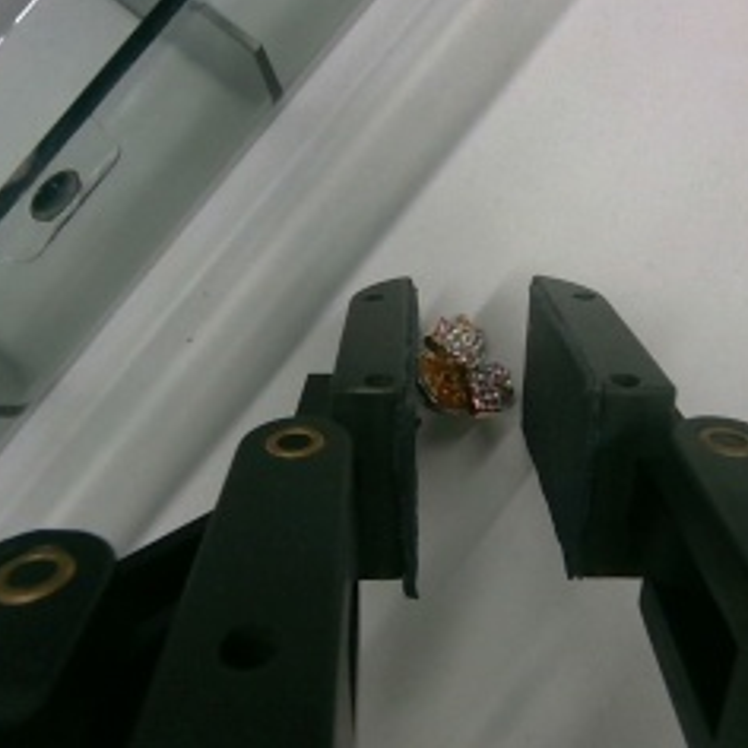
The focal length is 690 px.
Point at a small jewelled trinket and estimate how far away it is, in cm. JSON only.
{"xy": [464, 385], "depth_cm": 10.4}
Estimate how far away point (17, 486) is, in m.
0.110
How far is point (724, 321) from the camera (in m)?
0.111
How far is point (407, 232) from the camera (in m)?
0.113
